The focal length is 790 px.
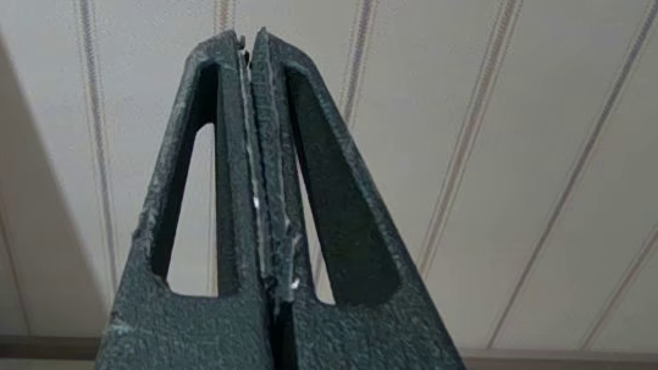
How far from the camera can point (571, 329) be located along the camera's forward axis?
3.297 ft

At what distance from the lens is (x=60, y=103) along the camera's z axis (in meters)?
0.699

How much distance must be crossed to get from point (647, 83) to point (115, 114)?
18.11 inches

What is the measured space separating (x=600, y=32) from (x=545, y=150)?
0.445ft

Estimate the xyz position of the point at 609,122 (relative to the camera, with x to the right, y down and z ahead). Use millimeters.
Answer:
(240, -58, 744)

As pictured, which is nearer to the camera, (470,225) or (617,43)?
(617,43)

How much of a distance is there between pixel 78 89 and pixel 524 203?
0.445 m

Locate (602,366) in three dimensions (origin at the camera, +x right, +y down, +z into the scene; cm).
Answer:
(32.9, 22.0, 108.9)

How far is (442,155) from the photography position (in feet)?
2.517

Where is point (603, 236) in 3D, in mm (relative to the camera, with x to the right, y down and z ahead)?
(269, 47, 867)

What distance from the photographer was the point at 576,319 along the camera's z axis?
986 mm

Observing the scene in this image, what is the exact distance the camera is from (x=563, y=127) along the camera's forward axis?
74.4 cm

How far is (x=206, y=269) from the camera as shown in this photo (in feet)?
3.016

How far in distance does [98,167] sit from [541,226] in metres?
0.448

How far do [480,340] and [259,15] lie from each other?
55.0 centimetres

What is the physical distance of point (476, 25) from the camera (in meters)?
0.654

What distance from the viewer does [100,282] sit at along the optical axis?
93.8cm

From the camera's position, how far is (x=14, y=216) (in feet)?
2.719

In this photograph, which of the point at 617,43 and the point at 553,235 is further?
the point at 553,235

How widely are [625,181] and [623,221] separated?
0.210ft
